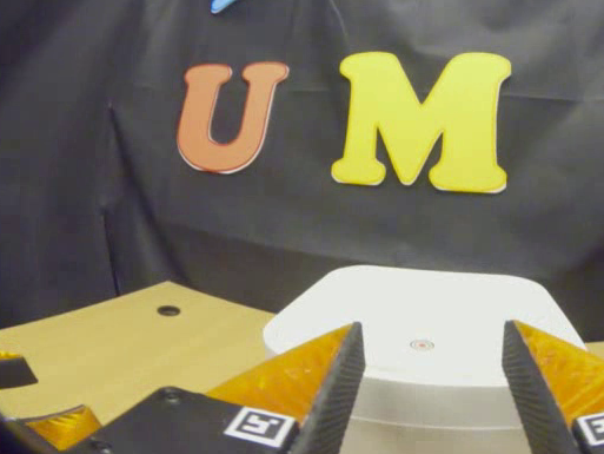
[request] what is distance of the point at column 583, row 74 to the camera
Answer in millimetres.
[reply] 488
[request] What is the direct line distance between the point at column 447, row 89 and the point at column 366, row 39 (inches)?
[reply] 8.5
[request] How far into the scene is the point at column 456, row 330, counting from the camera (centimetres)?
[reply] 24.3
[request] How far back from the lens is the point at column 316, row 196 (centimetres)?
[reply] 77.4
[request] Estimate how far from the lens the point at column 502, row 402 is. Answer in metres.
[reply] 0.172
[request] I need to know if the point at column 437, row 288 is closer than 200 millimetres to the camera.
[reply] no
